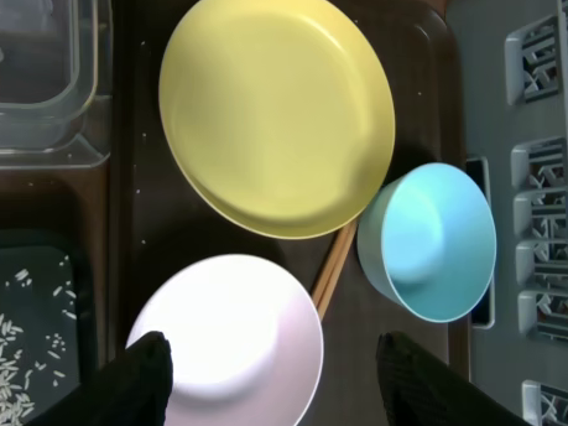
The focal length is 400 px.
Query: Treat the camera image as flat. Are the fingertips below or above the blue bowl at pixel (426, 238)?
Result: below
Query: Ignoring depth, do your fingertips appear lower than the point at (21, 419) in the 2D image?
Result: no
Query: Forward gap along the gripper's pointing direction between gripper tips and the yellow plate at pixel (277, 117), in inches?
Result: 9.0 in
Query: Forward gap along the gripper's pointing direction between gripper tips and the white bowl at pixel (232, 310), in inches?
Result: 5.7 in
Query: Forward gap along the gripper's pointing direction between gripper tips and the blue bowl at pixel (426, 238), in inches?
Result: 9.2 in
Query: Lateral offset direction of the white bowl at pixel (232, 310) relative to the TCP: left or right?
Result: left
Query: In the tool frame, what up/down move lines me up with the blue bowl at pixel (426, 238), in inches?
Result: down: 4.1 in
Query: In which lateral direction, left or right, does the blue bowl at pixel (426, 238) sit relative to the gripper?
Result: right
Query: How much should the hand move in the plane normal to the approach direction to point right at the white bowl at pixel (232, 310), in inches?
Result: left: 1.0 in; down: 4.3 in
